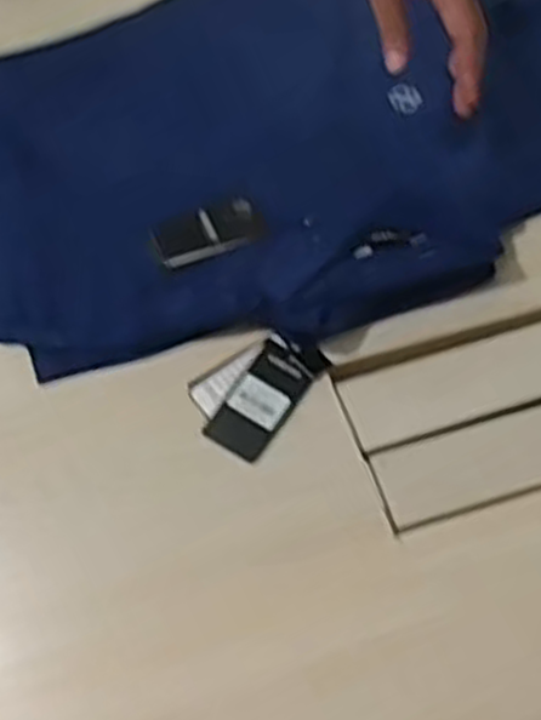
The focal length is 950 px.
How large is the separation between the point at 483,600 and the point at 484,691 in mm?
64

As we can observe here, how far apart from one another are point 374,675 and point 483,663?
0.263 feet

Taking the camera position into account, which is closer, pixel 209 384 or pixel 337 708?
pixel 337 708

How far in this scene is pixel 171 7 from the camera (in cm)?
90.2

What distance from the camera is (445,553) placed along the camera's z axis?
679 mm

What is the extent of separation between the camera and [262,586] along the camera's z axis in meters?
0.66

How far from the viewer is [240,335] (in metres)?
0.75

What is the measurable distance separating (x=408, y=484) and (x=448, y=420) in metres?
0.07

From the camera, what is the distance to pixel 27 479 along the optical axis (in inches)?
26.99

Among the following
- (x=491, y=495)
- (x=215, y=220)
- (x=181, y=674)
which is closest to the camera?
(x=181, y=674)

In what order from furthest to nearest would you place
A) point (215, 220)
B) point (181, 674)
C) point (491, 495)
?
point (215, 220)
point (491, 495)
point (181, 674)

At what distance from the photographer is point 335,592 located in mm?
657

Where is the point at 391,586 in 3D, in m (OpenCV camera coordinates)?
(0.086, 0.161, 0.665)

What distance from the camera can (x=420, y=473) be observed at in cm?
70.6

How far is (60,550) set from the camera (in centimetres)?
66.1

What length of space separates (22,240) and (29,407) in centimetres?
15.7

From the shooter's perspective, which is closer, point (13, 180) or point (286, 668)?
point (286, 668)

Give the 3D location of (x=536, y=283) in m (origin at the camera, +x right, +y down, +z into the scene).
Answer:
(0.218, -0.062, 0.786)

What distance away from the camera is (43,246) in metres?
0.79

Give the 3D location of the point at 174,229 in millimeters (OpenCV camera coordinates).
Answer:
(-80, -107, 800)

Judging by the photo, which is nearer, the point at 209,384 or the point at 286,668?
the point at 286,668

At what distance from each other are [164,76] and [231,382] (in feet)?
0.99

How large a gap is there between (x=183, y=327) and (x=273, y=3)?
1.097ft
